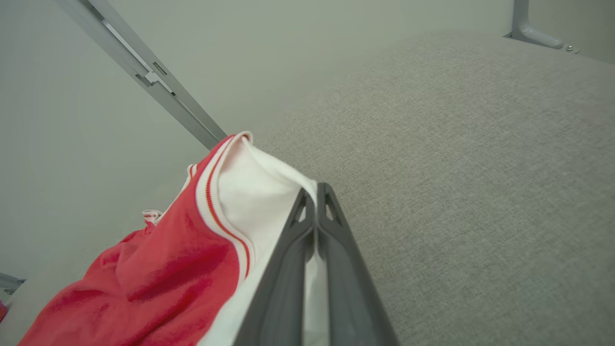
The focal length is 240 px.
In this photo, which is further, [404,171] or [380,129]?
[380,129]

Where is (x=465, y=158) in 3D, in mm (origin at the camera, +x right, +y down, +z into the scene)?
(132, -11, 195)

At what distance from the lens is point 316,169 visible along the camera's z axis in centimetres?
25.7

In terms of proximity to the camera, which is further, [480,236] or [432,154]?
[432,154]

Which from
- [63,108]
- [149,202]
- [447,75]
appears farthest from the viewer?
[63,108]

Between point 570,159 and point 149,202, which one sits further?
point 149,202

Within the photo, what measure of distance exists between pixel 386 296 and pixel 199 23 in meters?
0.638

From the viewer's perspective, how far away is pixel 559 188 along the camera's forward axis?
15.3 cm

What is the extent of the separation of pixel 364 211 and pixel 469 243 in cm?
7.7

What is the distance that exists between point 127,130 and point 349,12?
0.663m

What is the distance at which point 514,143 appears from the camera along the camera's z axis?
18.6cm

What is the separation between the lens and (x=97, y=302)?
0.632 feet

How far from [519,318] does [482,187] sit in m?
0.087

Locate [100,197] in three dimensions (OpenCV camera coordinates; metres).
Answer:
(-0.658, 0.080, 0.733)

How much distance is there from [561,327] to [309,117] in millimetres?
307

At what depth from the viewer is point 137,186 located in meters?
0.742

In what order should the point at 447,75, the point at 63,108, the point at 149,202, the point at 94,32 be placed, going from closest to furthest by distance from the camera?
the point at 447,75 → the point at 149,202 → the point at 94,32 → the point at 63,108

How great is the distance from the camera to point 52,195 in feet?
2.262

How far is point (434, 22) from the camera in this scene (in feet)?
2.137

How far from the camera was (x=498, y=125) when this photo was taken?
0.202 metres

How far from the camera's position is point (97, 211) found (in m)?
0.762

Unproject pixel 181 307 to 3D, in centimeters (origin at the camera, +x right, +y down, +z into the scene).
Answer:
(-9.5, 10.3, 17.7)

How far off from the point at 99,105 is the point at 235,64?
1.170ft
